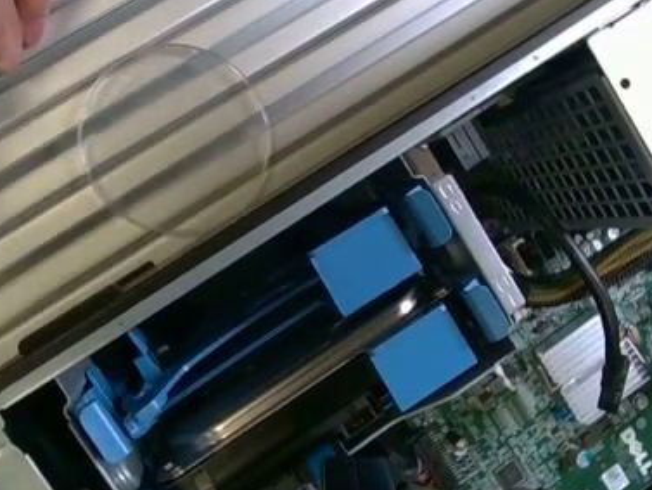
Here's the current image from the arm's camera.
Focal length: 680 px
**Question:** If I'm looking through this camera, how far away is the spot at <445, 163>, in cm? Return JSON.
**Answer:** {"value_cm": 22.3}

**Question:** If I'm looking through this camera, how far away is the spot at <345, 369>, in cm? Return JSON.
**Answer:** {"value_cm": 20.1}

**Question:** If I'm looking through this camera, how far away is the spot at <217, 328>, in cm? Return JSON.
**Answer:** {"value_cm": 21.6}

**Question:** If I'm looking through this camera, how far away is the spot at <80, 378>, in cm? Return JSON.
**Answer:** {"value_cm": 19.8}

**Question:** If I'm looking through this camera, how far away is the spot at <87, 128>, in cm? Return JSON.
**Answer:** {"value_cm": 33.4}

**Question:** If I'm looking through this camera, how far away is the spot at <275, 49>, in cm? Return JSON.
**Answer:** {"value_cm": 35.2}

